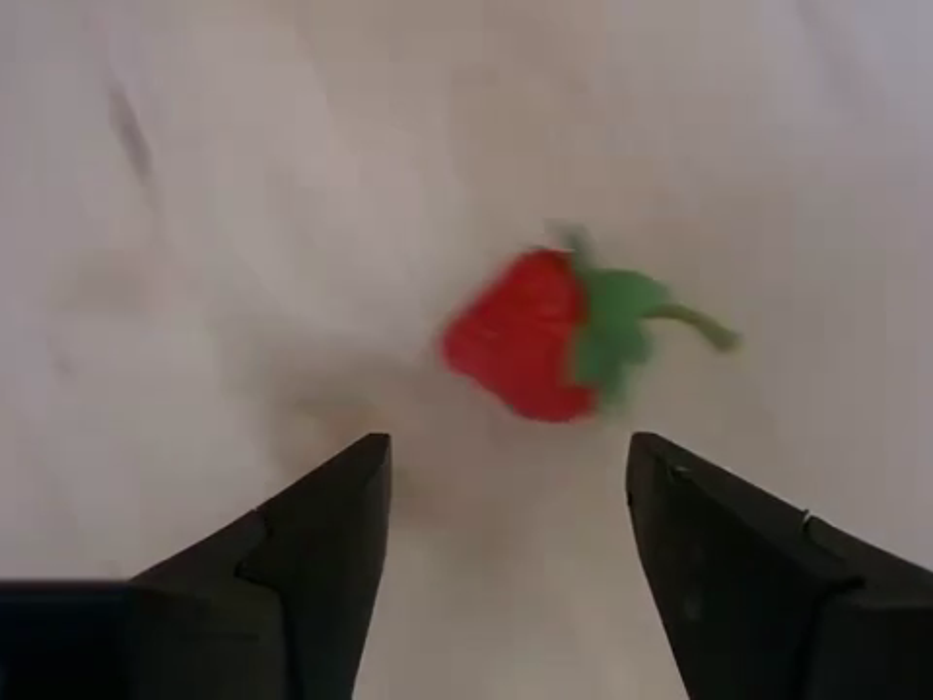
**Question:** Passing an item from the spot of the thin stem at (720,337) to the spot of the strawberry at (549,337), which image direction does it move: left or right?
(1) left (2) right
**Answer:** 1

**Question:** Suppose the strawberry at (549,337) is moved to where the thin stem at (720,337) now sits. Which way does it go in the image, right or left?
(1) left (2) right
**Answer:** 2

